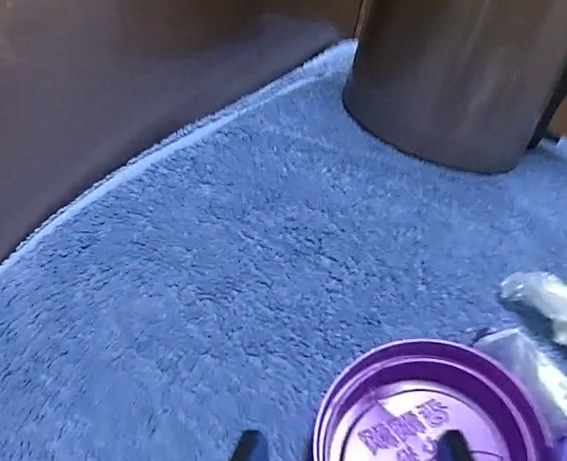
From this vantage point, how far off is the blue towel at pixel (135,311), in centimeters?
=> Approx. 17.2 cm
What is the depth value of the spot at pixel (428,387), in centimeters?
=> Approx. 14.5 cm
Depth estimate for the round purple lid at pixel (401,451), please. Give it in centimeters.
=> Approx. 13.0 cm
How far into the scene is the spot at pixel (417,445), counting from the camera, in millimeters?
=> Approx. 131 mm
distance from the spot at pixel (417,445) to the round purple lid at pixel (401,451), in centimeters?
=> Approx. 0.7 cm
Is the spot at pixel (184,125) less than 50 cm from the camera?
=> Yes
